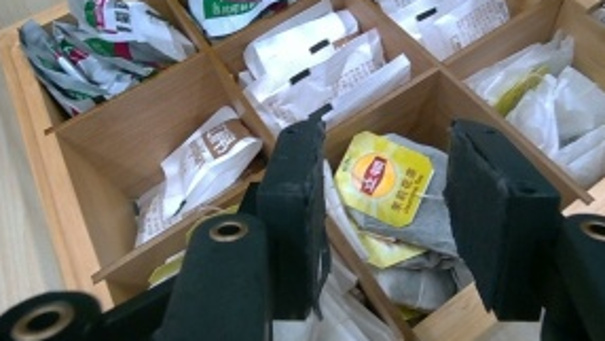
Q1. The spot occupied by the yellow tag at 381,176 is where the box at 98,151 needs to end up; what move in the camera's left/right, up/down and forward/back directions gets it there?
A1. 11.9 cm to the right, 0.7 cm down and 3.0 cm back

Q2. If the gripper fingers can only open to 5.7 cm, is the yellow tag too wide to fit between them?
A2. no

